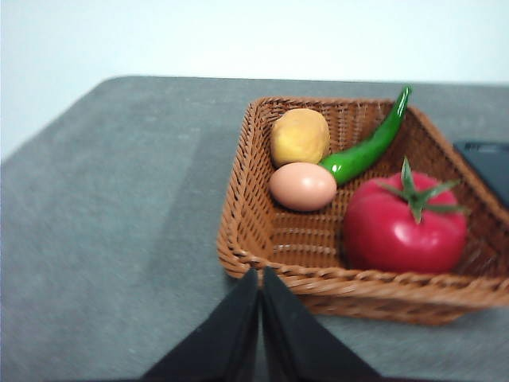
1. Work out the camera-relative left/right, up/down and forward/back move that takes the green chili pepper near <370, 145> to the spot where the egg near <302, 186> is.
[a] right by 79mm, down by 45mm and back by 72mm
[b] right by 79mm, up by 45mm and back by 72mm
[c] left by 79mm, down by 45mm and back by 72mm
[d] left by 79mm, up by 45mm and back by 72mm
[c]
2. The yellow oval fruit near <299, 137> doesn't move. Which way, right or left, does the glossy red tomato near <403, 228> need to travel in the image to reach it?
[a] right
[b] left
[b]
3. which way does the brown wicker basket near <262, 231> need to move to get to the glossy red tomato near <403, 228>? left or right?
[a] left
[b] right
[b]
